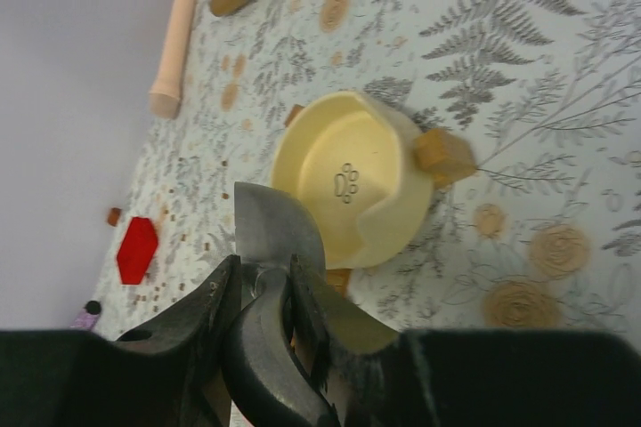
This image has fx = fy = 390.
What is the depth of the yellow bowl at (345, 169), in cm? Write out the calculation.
Real span ≈ 12.8 cm
Edges: (309, 105), (405, 245)
Span in the image = √((405 − 309)² + (245 − 105)²) = 170 px
Depth = focal length × real span ÷ span in the image = 390 × 12.8 ÷ 170 = 29.4 cm
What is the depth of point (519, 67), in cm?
23.3
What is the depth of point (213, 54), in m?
0.553
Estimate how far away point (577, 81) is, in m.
0.209
